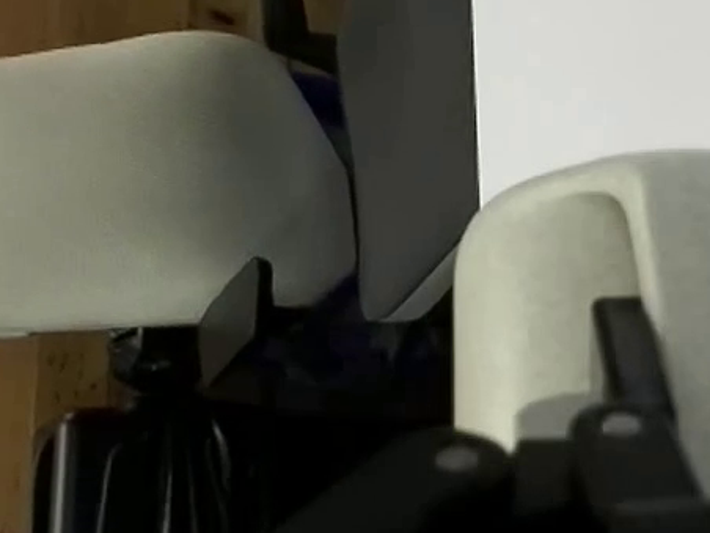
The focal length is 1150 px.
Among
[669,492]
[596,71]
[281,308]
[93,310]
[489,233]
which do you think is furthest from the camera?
[93,310]

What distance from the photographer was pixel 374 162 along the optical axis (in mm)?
1560

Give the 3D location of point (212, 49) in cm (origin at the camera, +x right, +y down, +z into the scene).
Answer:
(-19.7, -30.8, 166.0)

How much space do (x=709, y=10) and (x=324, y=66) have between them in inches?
51.89

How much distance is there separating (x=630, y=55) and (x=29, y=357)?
5.655ft

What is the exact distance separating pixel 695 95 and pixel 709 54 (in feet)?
0.06

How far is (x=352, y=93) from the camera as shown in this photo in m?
1.64

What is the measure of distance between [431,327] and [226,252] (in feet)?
1.20

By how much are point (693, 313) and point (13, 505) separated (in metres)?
2.02

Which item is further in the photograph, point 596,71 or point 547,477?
point 596,71

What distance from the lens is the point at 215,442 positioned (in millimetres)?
1740

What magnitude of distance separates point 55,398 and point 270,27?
31.68 inches

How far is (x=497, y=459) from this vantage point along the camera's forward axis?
121mm

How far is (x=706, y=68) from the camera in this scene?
49.3 centimetres

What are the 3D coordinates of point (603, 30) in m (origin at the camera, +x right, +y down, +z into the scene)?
(0.128, -0.121, 0.577)

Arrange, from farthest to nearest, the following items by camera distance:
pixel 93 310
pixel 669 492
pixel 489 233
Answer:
pixel 93 310 → pixel 489 233 → pixel 669 492

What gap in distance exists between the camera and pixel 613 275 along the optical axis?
0.16m

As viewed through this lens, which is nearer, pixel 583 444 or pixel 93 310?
pixel 583 444

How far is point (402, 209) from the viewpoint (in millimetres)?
1480

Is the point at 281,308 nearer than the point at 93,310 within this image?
Yes

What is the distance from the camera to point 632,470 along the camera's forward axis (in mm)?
116

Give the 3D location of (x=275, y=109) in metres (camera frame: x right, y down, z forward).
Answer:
(-0.110, -0.227, 1.678)

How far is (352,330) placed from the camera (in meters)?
1.70
